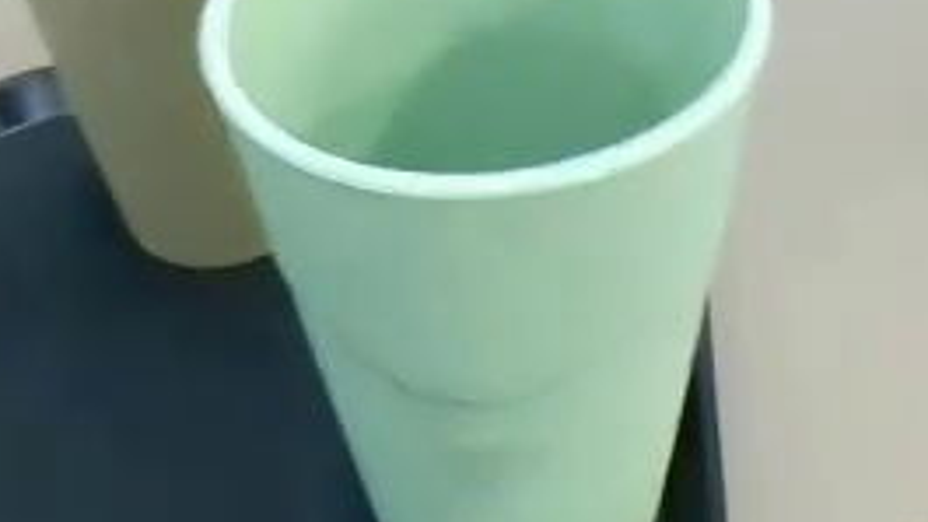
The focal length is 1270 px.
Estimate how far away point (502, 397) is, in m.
0.204
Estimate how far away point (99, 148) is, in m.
0.336
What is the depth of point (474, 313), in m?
0.182
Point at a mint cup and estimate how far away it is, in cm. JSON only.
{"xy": [485, 57], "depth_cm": 24.3}
